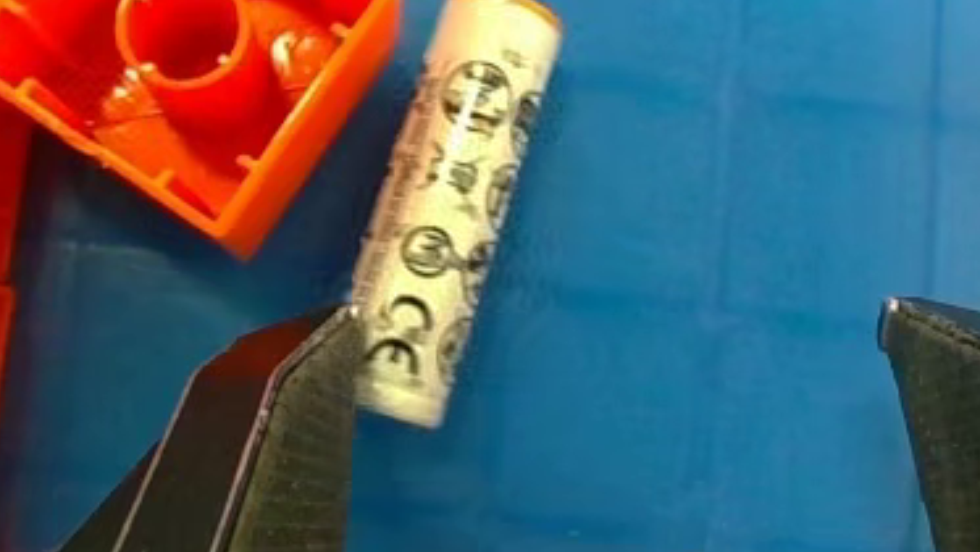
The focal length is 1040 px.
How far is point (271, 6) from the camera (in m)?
0.113
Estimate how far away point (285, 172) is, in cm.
10.8
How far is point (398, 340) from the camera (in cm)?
11.0
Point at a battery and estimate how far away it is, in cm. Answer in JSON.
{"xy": [455, 206], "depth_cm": 11.3}
